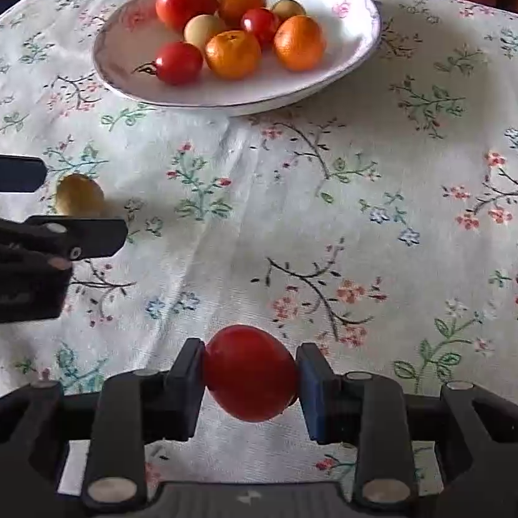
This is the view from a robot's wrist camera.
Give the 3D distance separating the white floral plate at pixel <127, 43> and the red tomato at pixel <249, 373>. 25cm
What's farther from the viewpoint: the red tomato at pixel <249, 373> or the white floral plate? the white floral plate
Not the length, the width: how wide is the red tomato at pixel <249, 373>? 3cm
